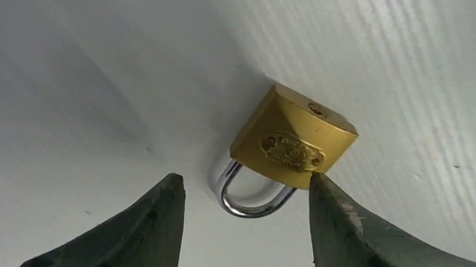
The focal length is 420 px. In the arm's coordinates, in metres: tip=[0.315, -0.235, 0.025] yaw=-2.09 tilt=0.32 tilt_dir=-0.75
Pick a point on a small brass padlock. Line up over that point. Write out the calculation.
Small brass padlock: at (297, 136)
Going straight down, the gripper lands at: (244, 165)
Offset right in the picture: about 0.019 m
Offset up in the picture: about 0.012 m
Picture right, in the arm's axes = (cos(yaw), sin(yaw)) = (cos(-2.09), sin(-2.09)) = (-0.496, -0.868)
Picture up, in the arm's axes = (-sin(yaw), cos(yaw)) = (0.868, -0.496)
Move = offset right * picture right + offset up * picture up = 0.019 * (-0.496, -0.868) + 0.012 * (0.868, -0.496) = (0.001, -0.022) m
Goal = tip + move = (0.315, -0.235) + (0.001, -0.022) = (0.316, -0.257) m
Length of the move = sqrt(0.001^2 + (-0.022)^2) = 0.022 m
Lined up before moving (within 0.02 m)? 0.022 >= 0.02, so no
